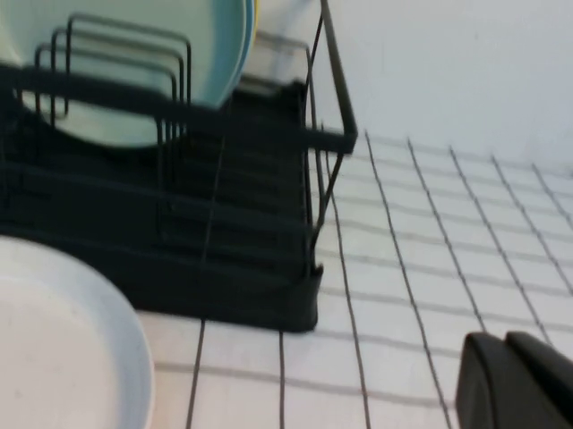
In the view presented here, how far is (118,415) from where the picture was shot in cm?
26.3

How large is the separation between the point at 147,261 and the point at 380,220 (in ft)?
0.762

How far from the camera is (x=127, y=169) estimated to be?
1.407ft

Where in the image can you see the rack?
(224, 259)

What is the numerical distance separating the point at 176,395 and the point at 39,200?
170 mm

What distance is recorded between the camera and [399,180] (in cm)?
55.0

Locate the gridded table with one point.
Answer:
[422,267]

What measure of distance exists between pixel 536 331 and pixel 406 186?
188 mm

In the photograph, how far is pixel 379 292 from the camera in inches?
16.14

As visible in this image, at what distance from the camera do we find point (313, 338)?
35.6 cm

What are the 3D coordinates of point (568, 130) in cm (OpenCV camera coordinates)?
(33.2, -10.4, 62.6)

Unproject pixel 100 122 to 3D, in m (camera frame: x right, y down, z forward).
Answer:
(-0.148, -0.081, 0.450)

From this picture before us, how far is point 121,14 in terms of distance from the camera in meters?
0.434

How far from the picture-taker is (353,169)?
549 millimetres

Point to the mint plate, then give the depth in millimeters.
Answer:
(210, 45), 450 millimeters

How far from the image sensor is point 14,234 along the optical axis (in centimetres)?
32.6

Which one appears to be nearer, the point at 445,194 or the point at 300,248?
the point at 300,248

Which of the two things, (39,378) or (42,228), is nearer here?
(39,378)

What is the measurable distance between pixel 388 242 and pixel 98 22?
11.68 inches
